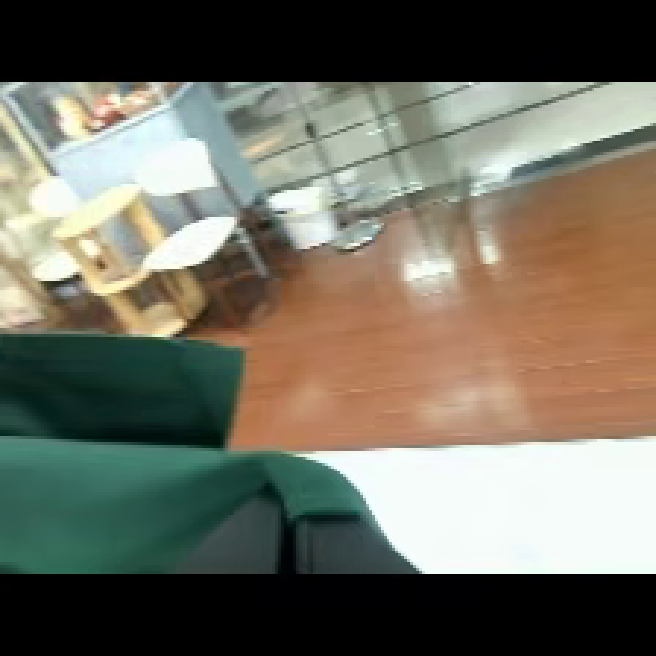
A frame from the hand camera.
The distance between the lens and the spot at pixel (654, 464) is 700 millimetres.
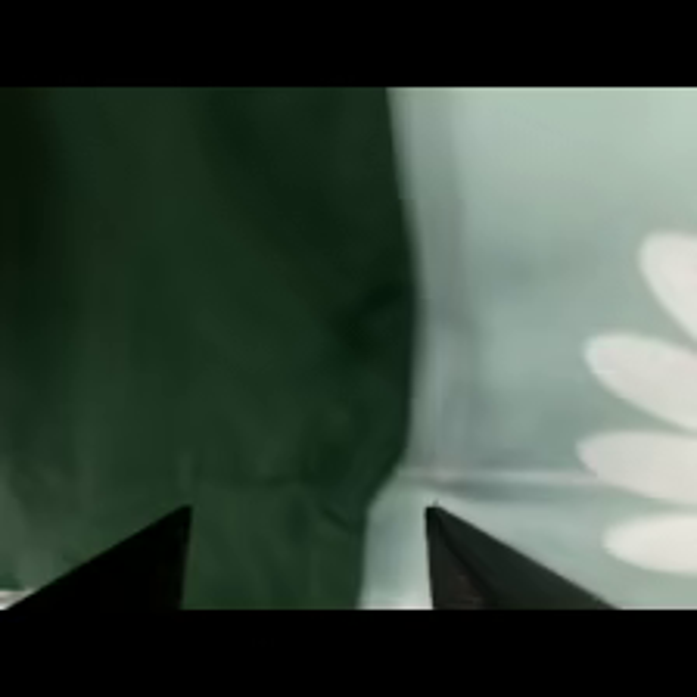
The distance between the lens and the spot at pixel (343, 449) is 194 millimetres.
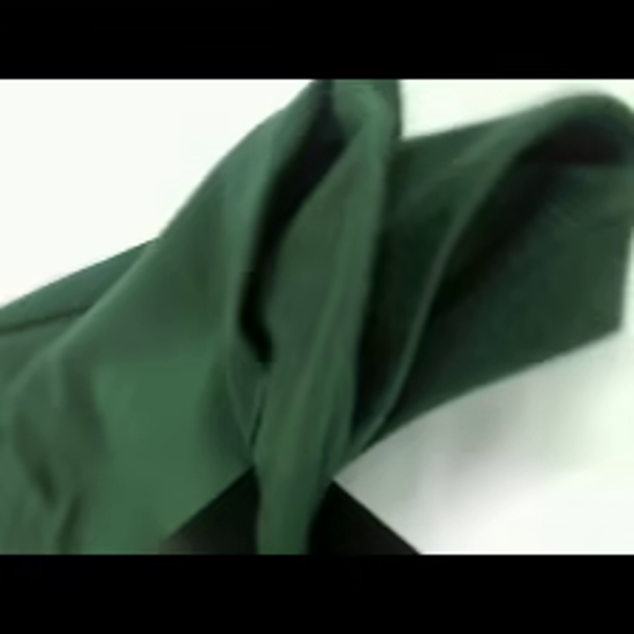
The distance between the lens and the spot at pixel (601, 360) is 172 millimetres.
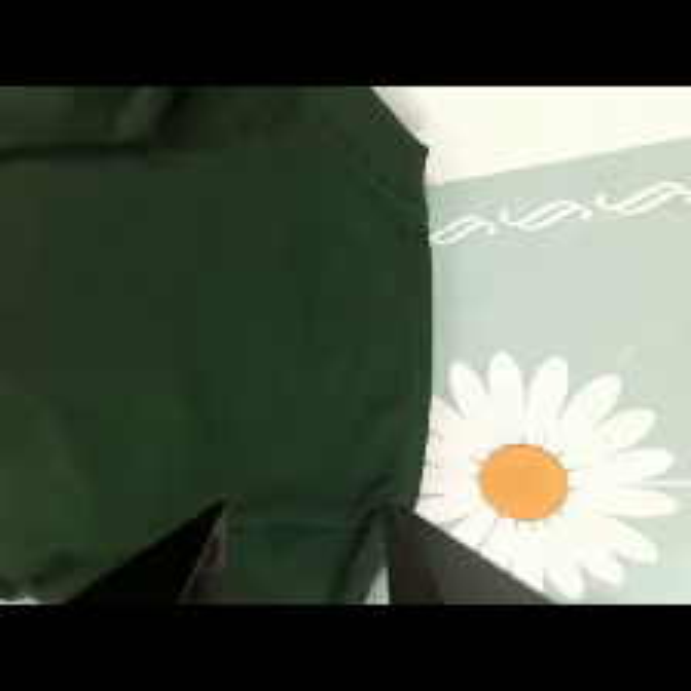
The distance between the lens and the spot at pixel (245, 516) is 377 millimetres.
